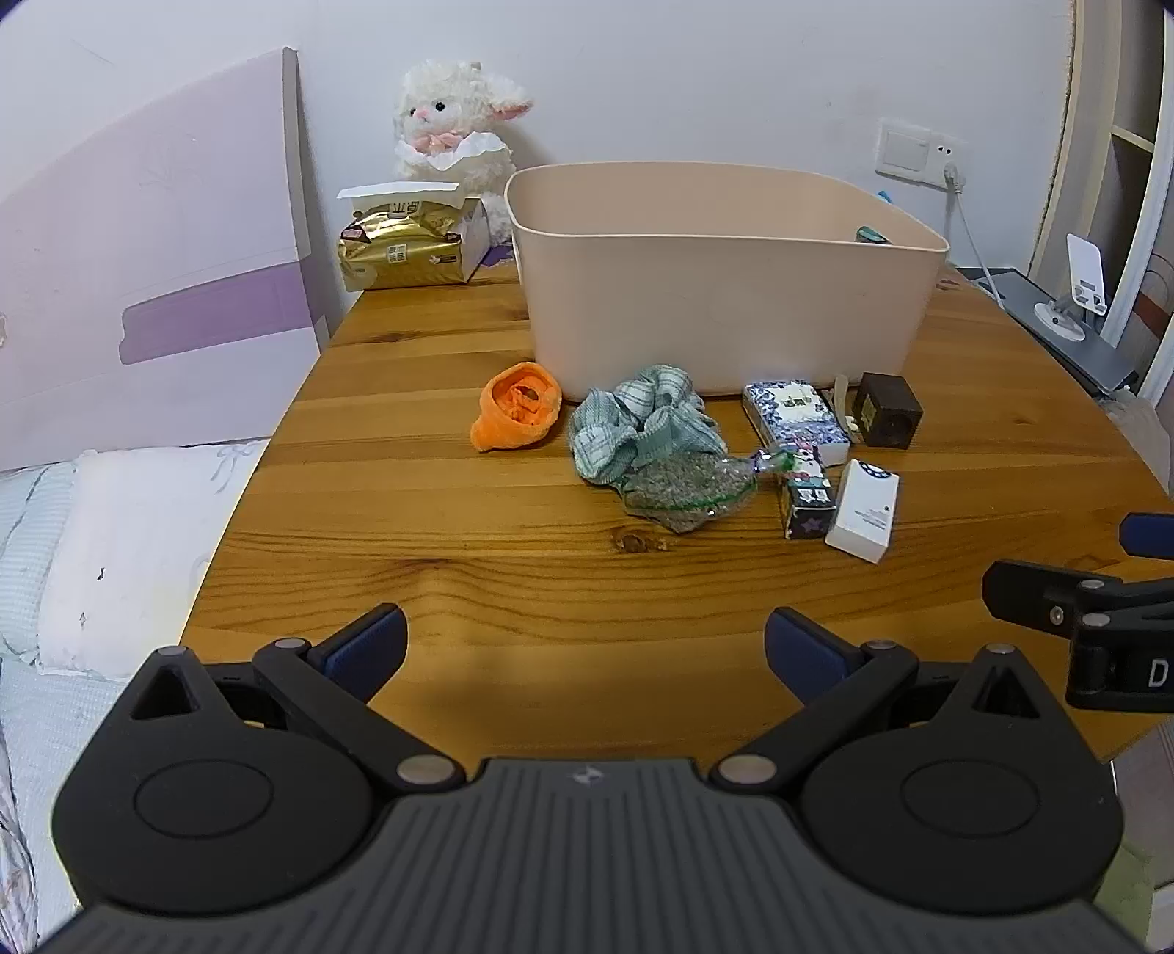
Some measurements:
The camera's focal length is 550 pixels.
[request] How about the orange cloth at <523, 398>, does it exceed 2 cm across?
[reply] yep
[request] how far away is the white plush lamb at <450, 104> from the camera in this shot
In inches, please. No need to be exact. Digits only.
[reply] 19
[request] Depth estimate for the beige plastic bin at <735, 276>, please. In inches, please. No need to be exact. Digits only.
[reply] 11
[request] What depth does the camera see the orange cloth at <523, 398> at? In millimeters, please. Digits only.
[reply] 336
